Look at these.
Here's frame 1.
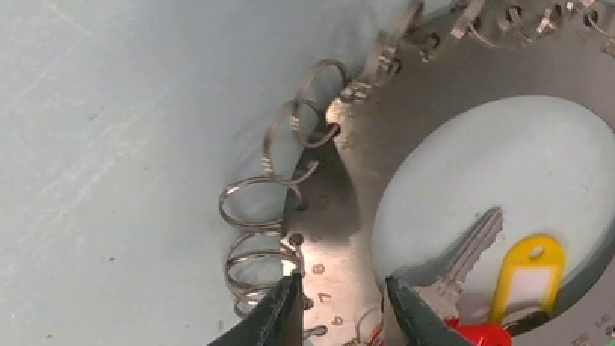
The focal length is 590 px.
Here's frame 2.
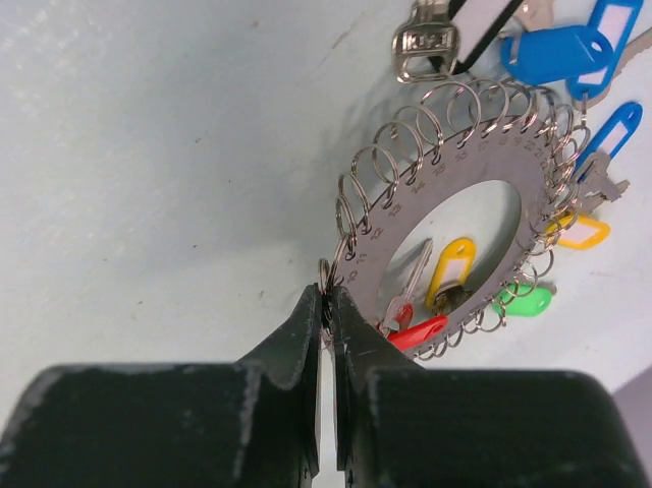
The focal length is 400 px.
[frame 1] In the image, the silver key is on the right.
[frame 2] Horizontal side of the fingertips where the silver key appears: right
